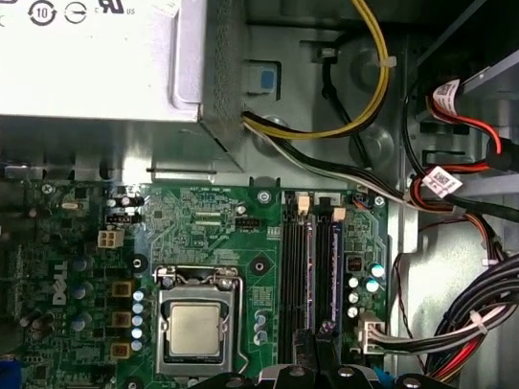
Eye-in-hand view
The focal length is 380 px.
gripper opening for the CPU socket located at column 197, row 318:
4.6 cm
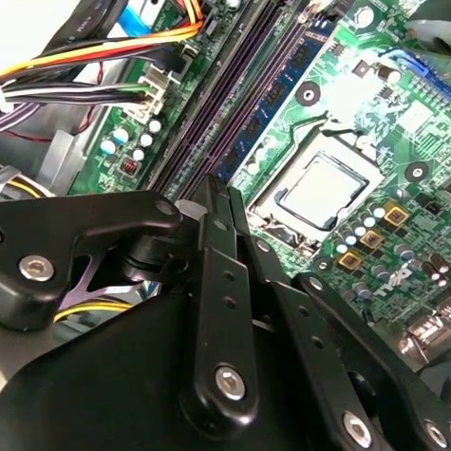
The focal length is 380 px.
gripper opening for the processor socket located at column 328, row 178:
5.6 cm
